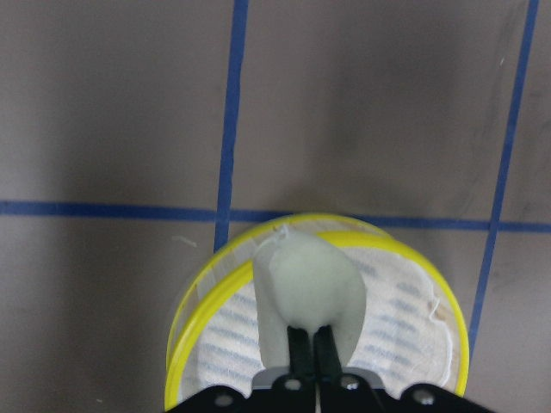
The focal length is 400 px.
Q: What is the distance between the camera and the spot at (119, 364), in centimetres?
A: About 29.5 cm.
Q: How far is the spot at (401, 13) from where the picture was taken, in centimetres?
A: 30.1 cm or so.
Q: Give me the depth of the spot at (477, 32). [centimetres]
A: I'd estimate 31.9 cm.
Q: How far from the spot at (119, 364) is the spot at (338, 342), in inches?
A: Close to 8.2 in.
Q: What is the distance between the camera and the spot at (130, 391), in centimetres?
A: Depth: 30.1 cm.
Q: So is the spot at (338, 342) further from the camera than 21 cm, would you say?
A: no
